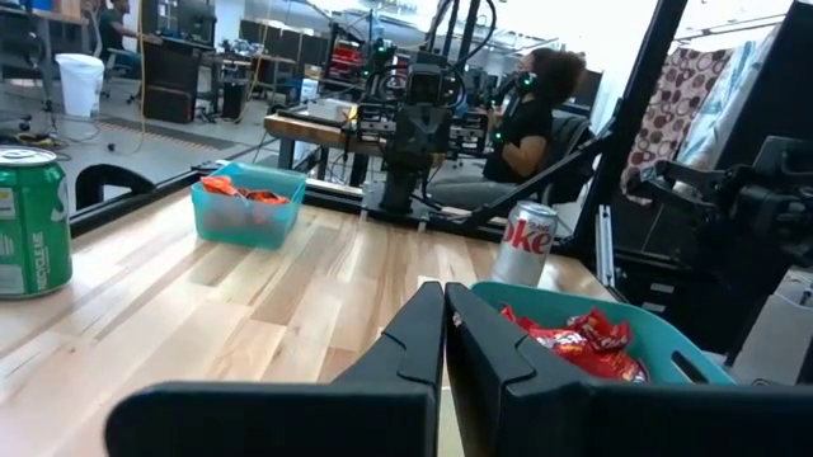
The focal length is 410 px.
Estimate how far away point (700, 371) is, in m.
0.345
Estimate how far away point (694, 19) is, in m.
3.605
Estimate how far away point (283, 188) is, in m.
0.699
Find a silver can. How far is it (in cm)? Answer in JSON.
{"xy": [529, 234], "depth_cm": 54.4}
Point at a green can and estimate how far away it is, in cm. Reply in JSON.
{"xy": [34, 229], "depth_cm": 34.0}
